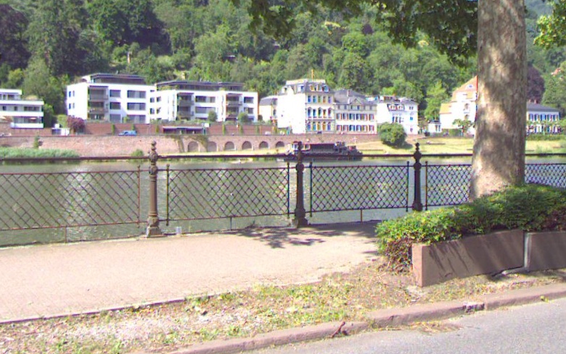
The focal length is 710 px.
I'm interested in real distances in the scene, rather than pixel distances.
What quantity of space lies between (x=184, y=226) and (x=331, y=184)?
105 inches

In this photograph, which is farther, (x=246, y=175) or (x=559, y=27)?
(x=559, y=27)

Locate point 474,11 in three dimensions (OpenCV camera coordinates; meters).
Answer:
(2.44, -2.03, 9.10)

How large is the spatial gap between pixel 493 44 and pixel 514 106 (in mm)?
806

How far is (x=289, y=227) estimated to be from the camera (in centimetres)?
1059

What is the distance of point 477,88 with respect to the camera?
9.09m

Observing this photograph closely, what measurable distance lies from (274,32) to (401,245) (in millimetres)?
3973

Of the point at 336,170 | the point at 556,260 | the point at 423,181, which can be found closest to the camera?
the point at 556,260

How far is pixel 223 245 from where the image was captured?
9176 millimetres

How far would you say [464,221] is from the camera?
7677 millimetres

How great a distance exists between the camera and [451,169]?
524 inches

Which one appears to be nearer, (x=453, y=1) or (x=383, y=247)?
(x=383, y=247)

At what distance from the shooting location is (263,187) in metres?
11.1

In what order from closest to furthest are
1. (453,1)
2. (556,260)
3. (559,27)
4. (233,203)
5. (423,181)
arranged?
(556,260) < (233,203) < (423,181) < (453,1) < (559,27)

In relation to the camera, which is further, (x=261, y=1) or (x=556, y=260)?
(x=261, y=1)

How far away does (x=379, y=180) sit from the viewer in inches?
488

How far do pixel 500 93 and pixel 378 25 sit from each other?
9082mm

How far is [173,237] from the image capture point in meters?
9.65

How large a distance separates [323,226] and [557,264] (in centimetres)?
351

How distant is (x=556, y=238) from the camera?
839cm

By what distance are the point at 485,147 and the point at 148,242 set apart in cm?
440

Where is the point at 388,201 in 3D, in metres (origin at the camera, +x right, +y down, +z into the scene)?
(1.81, 0.40, 12.53)

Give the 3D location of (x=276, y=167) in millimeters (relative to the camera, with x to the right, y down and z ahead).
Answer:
(-107, -147, 11238)
